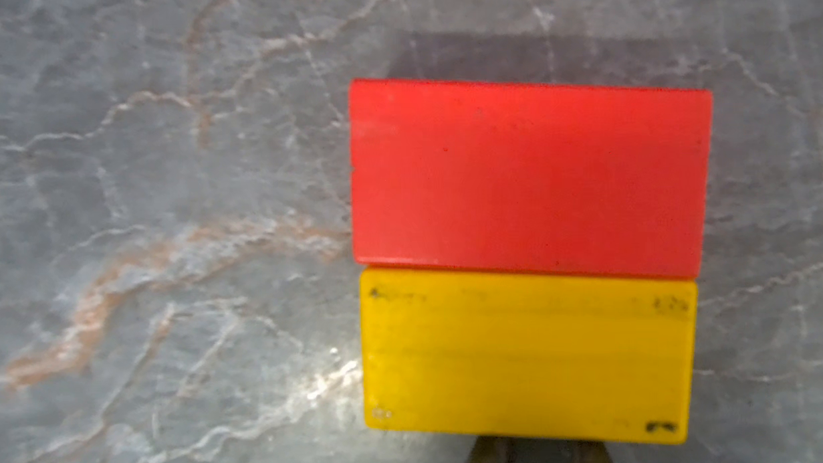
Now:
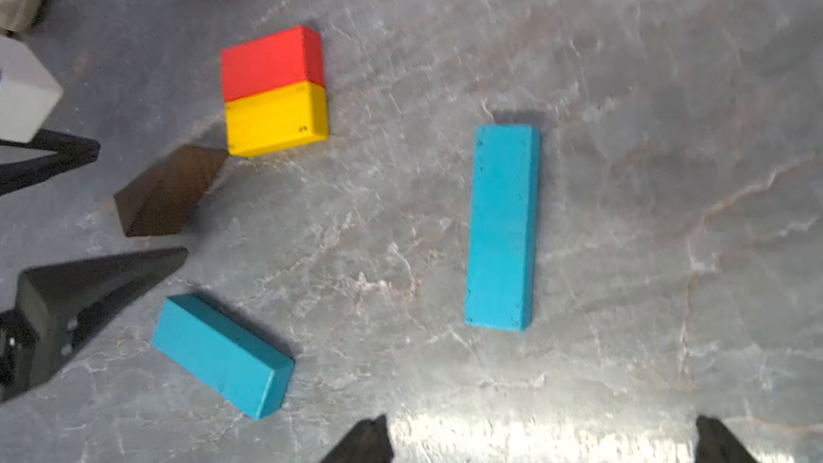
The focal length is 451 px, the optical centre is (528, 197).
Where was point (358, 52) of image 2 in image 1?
[800, 146]
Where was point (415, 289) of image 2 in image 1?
out of view
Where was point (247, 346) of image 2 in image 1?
out of view
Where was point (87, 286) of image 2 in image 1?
moved
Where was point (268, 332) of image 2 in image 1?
out of view
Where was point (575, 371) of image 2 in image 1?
out of view
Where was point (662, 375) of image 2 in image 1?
out of view
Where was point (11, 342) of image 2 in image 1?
out of view
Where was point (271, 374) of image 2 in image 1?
out of view
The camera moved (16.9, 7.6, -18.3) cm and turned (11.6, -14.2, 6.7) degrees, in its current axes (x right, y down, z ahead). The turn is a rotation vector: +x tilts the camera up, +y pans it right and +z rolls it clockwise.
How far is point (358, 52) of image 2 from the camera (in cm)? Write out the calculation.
Same point in image 1: (800, 146)
Lens distortion: small, but non-square pixels can throw off triangulation
Depth by eye ≈ 25.6 cm
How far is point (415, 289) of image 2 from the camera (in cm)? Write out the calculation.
Same point in image 1: out of view, so can't triangulate
Depth by eye ≈ 23.9 cm
